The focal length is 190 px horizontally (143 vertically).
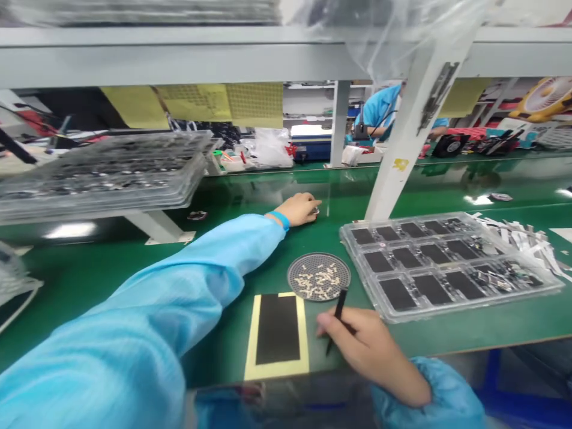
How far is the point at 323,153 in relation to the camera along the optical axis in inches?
29.92

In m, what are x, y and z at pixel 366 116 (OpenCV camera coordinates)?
(0.351, -0.569, 0.764)

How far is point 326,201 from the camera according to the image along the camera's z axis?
0.963 metres

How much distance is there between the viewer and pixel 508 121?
755 millimetres

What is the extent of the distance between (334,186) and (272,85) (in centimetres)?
53.6

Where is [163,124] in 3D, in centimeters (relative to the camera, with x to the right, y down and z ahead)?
(-37.0, -36.9, 62.8)

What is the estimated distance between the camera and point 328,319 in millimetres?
220

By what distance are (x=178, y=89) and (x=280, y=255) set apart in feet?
2.155

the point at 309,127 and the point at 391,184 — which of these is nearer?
the point at 391,184

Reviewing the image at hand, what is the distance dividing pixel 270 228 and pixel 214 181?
577 millimetres

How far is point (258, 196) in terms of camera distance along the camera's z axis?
93.1 cm

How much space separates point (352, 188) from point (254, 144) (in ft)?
1.651

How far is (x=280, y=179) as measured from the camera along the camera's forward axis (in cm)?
89.3

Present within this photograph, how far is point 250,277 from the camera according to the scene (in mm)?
366

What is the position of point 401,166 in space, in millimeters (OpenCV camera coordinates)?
(196, -109, 292)

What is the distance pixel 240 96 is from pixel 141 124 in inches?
12.77

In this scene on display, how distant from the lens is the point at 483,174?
86.3cm

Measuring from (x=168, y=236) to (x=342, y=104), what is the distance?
70.2 cm

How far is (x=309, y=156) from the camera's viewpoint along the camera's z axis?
0.779 m
